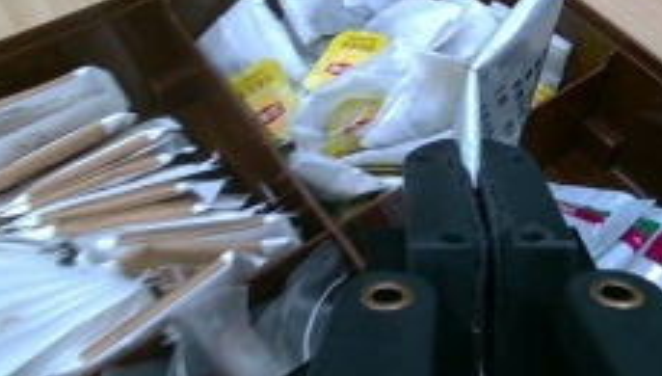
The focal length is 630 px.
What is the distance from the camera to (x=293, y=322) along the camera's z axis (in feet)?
0.573

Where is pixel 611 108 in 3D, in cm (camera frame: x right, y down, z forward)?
(11.0, -3.1, 23.2)

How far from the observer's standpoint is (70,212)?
21.3 centimetres

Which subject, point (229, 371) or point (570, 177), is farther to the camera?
point (570, 177)

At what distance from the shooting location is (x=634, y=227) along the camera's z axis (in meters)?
0.184

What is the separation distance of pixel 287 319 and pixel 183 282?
0.033m

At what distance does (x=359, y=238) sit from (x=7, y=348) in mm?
98

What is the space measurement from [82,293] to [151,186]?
4.4 centimetres

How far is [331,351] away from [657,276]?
0.154 m

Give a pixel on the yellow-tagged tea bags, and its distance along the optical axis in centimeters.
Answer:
(339, 65), 24.2 centimeters

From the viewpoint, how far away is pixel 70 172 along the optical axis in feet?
0.752

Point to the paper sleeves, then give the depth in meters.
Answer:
(47,221), 0.213 meters

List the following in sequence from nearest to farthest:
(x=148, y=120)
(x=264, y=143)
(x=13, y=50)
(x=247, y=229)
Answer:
(x=247, y=229) < (x=264, y=143) < (x=13, y=50) < (x=148, y=120)

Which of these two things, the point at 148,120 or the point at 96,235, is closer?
the point at 96,235

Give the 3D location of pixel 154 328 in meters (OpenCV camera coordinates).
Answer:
(-0.046, 0.037, 0.179)

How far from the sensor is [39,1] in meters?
0.343

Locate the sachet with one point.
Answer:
(516, 53)

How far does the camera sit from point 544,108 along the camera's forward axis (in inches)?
8.52

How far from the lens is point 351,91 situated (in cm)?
21.9

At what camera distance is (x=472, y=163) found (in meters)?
0.101
